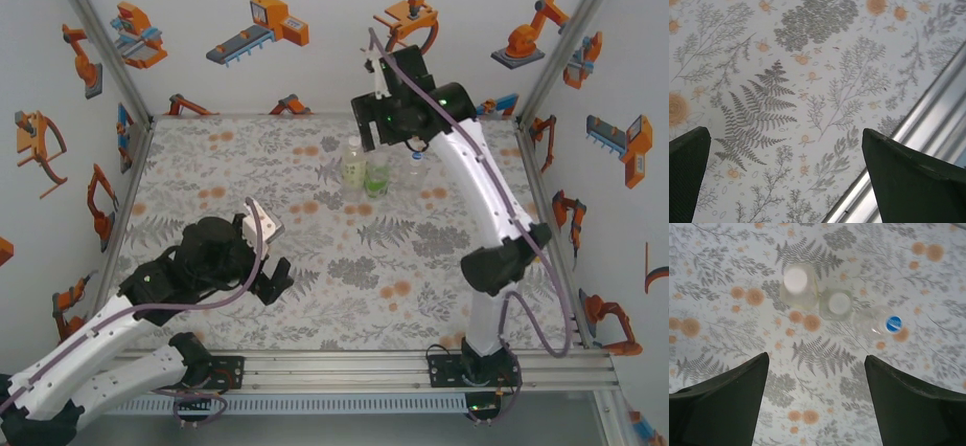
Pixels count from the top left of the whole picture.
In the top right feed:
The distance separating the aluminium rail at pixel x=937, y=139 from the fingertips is 29.7 centimeters.
